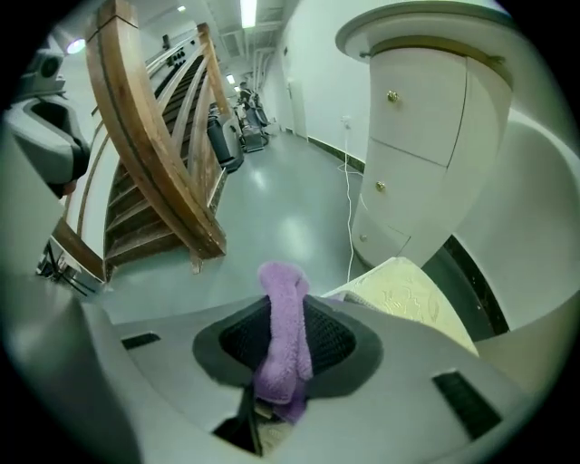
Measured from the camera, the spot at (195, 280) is 0.622m away.
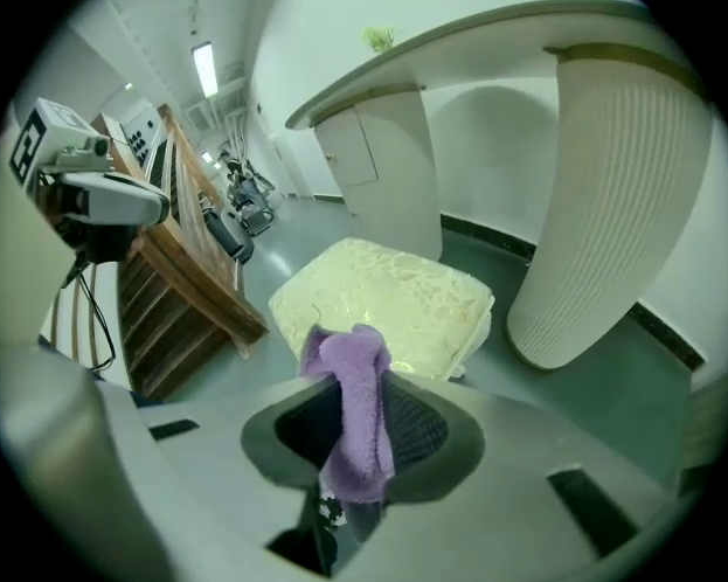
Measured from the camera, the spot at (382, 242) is 0.696m away.
